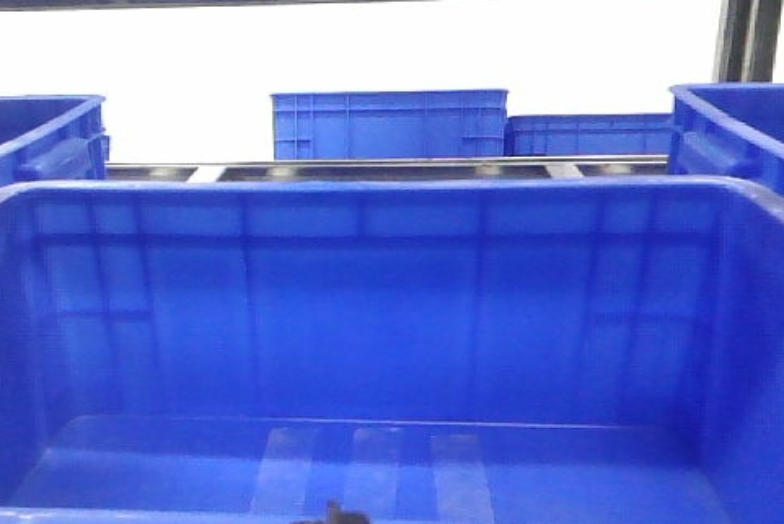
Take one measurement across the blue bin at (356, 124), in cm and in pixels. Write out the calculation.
Physical span ≈ 41.8 cm
Opposite edges: (274, 126), (504, 123)
Span in pixels = √((504 - 274)² + (126 - 123)²) = 230 px
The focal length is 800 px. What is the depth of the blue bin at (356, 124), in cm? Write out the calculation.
Distance from the camera = focal length × physical span / span in pixels = 800 × 41.8 / 230 = 145.4 cm
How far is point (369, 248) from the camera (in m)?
0.476
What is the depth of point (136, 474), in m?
0.489
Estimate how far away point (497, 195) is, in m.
0.455
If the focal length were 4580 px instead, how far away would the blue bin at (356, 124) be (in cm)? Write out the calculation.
Distance from the camera = focal length × physical span / span in pixels = 4580 × 41.8 / 230 = 832.4 cm
